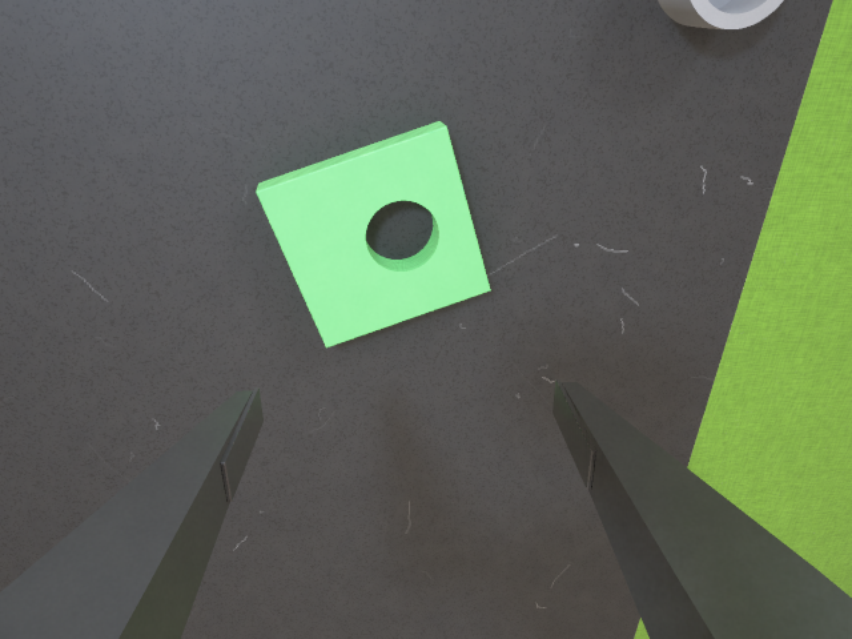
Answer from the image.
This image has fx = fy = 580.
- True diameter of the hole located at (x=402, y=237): 2.9 cm
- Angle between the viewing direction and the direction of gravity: 29 degrees
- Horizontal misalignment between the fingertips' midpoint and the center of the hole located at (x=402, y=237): 1.3 cm
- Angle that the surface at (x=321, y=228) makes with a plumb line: 90 degrees
